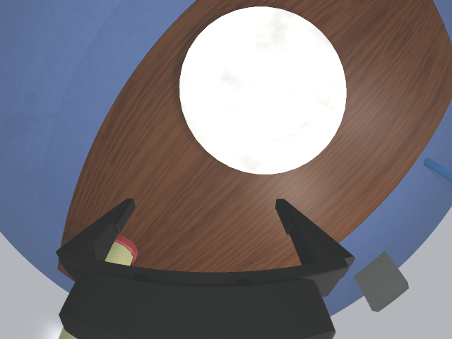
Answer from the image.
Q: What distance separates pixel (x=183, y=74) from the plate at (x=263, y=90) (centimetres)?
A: 11.6
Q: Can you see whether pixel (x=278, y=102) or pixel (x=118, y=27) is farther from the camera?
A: pixel (x=118, y=27)
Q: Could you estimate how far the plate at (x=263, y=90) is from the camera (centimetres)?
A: 25.5
